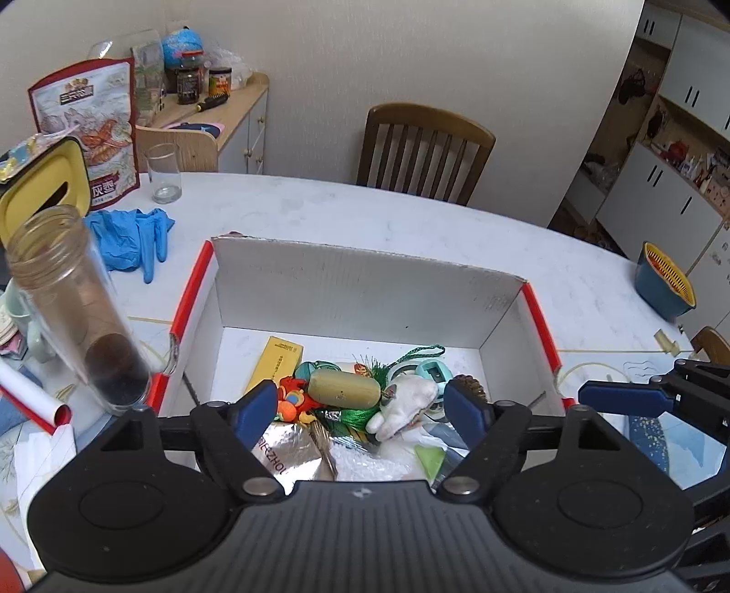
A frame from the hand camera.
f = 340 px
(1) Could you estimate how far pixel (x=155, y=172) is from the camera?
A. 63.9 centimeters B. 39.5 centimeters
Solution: B.
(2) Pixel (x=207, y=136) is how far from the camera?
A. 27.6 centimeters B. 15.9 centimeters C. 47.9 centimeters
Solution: C.
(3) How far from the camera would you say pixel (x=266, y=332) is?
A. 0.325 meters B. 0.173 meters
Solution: A.
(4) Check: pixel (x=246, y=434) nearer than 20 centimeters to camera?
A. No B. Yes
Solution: B.
